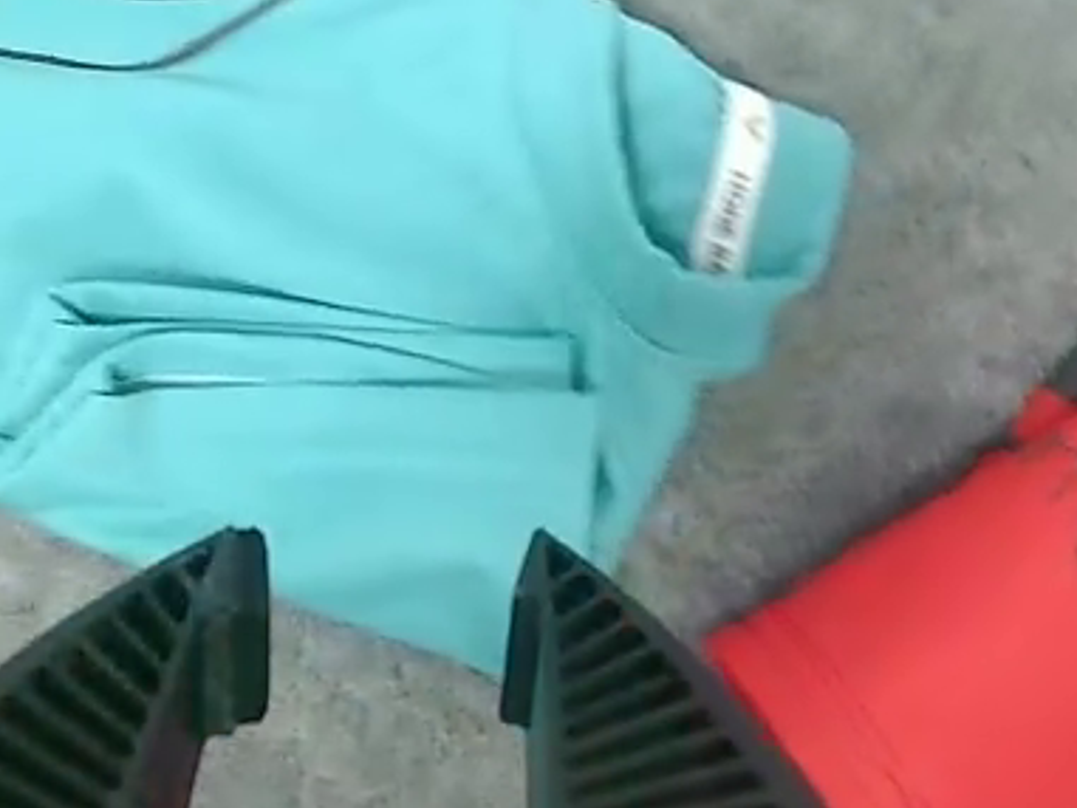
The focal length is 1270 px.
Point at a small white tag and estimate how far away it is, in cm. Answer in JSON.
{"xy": [744, 142], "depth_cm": 26.8}
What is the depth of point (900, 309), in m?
0.297
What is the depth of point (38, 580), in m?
0.274
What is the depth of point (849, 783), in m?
0.277
